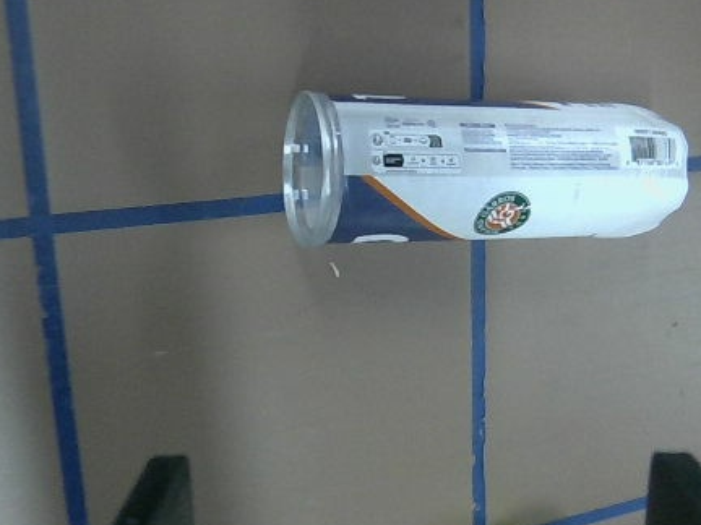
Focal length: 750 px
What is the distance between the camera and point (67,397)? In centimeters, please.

Looks like 38.5 centimeters.

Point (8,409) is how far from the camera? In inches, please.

14.8 inches, roughly.

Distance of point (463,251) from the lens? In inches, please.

That's 17.8 inches.

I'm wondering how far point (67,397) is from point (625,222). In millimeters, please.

About 310 millimeters, straight-line.

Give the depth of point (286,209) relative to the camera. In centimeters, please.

Roughly 39.9 centimeters.

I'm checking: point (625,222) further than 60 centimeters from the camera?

No.

